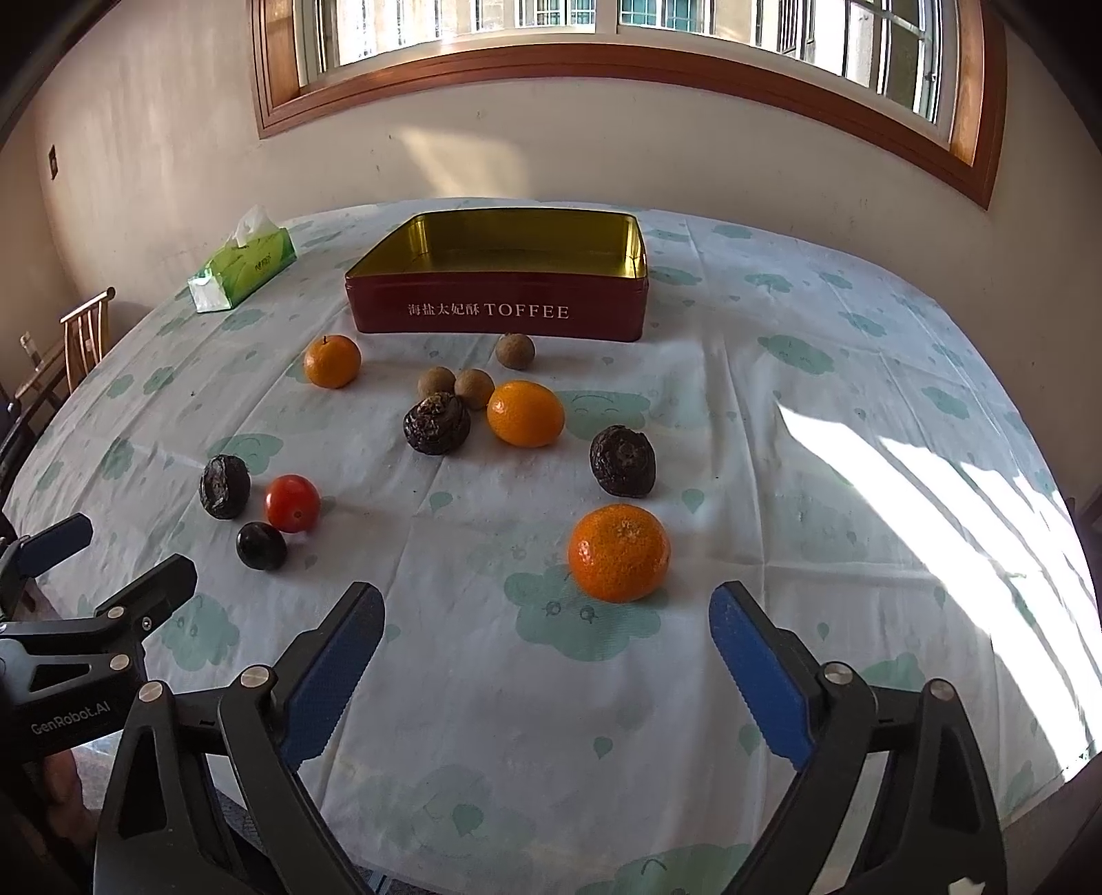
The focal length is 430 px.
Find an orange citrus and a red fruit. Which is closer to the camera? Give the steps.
Orange citrus: at (618, 554), depth ≈ 15.6 cm
Red fruit: at (293, 501), depth ≈ 18.0 cm
Depths: 15.6 < 18.0
Answer: orange citrus
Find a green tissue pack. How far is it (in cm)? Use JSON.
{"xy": [258, 250], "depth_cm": 38.9}
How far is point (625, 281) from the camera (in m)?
0.264
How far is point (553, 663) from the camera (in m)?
0.156
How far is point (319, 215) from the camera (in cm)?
60.6
